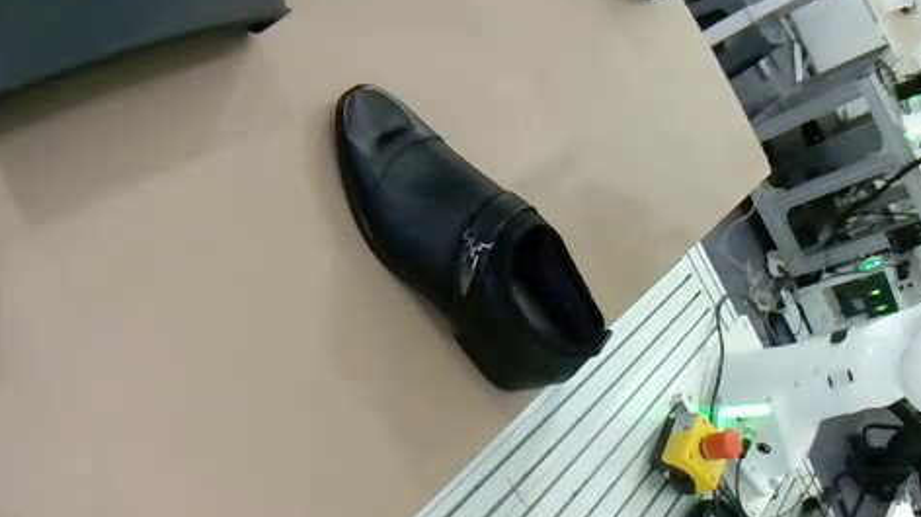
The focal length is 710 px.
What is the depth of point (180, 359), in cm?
39.9
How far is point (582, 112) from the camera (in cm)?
72.4
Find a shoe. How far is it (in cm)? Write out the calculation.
Pixel: (463, 240)
Opposite edges: (337, 106), (579, 366)
Span in pixels = √((579 − 337)² + (366 − 106)²) = 355 px
True span ≈ 26.7 cm
Depth = focal length × true span ÷ span in pixels = 710 × 26.7 ÷ 355 = 53.4 cm
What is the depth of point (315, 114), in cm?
49.8
